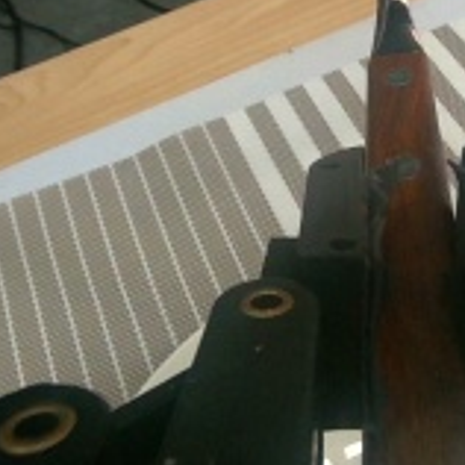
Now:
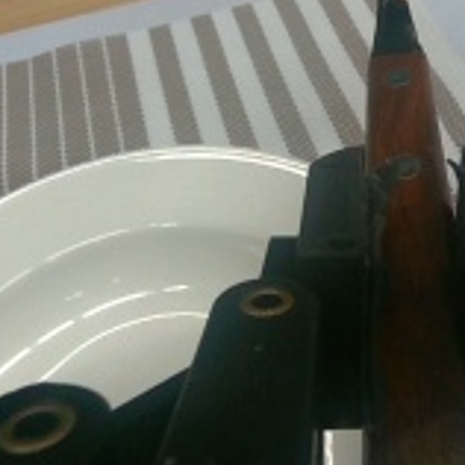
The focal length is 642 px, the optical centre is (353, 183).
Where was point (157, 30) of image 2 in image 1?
[254, 111]
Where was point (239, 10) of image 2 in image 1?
[331, 79]
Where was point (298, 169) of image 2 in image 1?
out of view
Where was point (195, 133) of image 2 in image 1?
hidden
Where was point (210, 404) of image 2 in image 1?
on the gripper
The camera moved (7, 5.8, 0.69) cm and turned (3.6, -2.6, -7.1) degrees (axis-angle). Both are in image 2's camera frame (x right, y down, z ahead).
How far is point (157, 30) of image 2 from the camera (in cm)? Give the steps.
Same point in image 1: (254, 111)
Lens distortion: small
With the camera's turn undone = (254, 111) rotated by (-3.6, 2.6, 7.1) degrees = (291, 142)
Shift in x = 291 − 157 = 134 px
Pixels from centre = 291 − 353 = -62 px
Depth = (focal length × move right − pixels from centre × move ahead) ÷ shift = (642 × 7 − (-62) × 0.69) ÷ 134 = (4494 − (-42.78)) ÷ 134 = 4536.78 ÷ 134 = 33.9 cm
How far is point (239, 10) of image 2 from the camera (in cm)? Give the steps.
Same point in image 1: (331, 79)
Lens distortion: small
With the camera's turn undone = (331, 79) rotated by (-3.6, 2.6, 7.1) degrees = (371, 120)
Shift in x = 371 − 239 = 132 px
Pixels from centre = 371 − 353 = 18 px
Depth = (focal length × move right − pixels from centre × move ahead) ÷ shift = (642 × 7 − 18 × 0.69) ÷ 132 = (4494 − 12.42) ÷ 132 = 4481.58 ÷ 132 = 34.0 cm
